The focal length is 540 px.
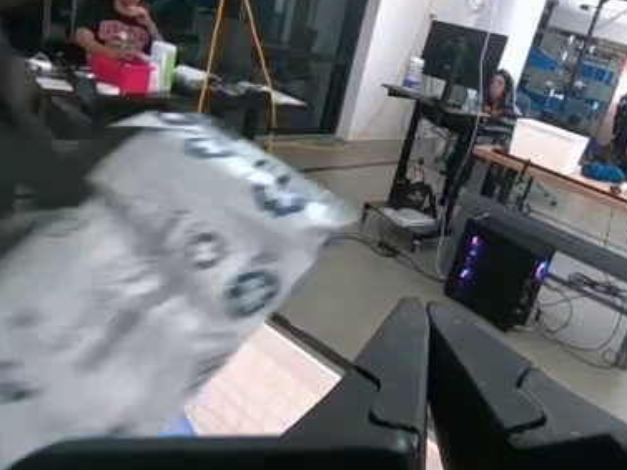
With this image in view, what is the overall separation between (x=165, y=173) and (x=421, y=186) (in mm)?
3313

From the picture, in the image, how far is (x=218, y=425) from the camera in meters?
0.57

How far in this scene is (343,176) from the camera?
4.44m

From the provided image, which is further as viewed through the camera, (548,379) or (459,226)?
(459,226)

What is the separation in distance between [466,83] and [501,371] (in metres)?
3.28

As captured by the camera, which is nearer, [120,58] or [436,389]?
[436,389]

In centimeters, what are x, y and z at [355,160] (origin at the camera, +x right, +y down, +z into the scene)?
(39.1, -68.4, 491.6)

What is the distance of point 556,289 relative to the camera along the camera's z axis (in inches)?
121.05

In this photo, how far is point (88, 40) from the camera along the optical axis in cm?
280.4

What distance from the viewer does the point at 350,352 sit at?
234.5cm

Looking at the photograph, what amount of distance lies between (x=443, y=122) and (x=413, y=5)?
218.6 centimetres

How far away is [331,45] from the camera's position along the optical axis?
16.039 feet

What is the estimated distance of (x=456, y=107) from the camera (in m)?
3.15

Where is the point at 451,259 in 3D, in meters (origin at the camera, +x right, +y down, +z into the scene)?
(0.814, 0.146, 3.101)

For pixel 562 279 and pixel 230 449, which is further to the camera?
pixel 562 279

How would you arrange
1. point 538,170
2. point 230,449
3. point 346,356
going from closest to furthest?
1. point 230,449
2. point 346,356
3. point 538,170

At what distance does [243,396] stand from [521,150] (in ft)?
8.87

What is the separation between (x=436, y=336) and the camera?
8.6 centimetres

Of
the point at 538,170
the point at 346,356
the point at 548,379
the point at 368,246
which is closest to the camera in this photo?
the point at 548,379

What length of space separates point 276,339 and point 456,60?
2.95 m

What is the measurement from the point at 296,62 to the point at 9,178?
476.1 centimetres

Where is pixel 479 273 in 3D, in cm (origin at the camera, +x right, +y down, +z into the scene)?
(90.4, 20.7, 284.5)

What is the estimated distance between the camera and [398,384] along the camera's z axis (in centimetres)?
6.9
